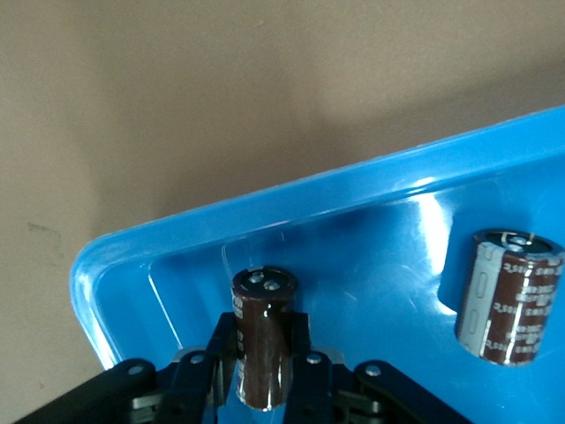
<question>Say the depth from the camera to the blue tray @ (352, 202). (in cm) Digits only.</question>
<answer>12</answer>
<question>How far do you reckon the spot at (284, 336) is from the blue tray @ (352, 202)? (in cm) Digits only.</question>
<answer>7</answer>
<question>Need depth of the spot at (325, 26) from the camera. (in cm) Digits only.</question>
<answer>13</answer>
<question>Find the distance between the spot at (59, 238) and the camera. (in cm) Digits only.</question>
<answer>19</answer>
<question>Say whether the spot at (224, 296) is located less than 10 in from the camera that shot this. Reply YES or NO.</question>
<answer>YES</answer>
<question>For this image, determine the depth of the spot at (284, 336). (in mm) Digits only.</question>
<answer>148</answer>
